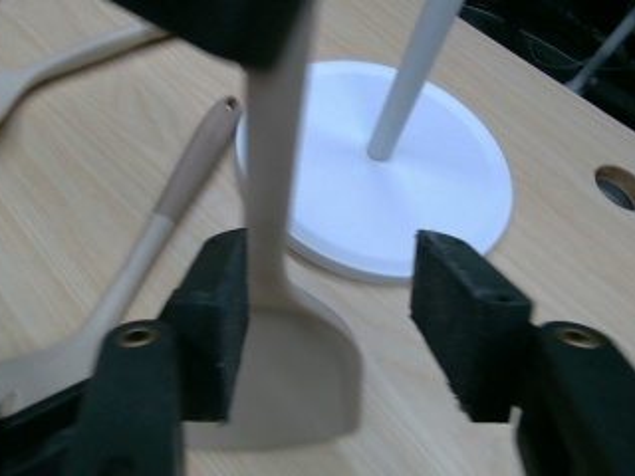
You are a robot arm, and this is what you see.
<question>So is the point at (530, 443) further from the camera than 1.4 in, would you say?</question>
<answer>Yep</answer>
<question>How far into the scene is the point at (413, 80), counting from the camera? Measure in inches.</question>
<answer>10.4 in</answer>
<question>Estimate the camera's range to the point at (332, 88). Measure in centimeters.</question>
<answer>35.3 cm</answer>
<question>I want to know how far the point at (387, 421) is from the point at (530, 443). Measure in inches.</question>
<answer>6.8 in</answer>
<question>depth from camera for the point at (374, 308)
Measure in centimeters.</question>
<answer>26.7 cm</answer>
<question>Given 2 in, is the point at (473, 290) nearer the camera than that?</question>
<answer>Nope</answer>
